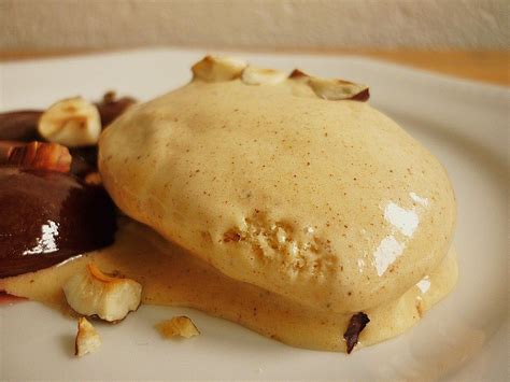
Question: How distant is the dark chocolate colored element seen at [355, 329] from the nut garnish seen at [333, 87]? (Unit: inches) Round it. Format: JSON
Answer: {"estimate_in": 2}

Question: Which object, the nut garnish seen at [333, 87] or the dark chocolate colored element seen at [355, 329], has more distance to the camera? Format: JSON
Answer: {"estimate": "nut garnish"}

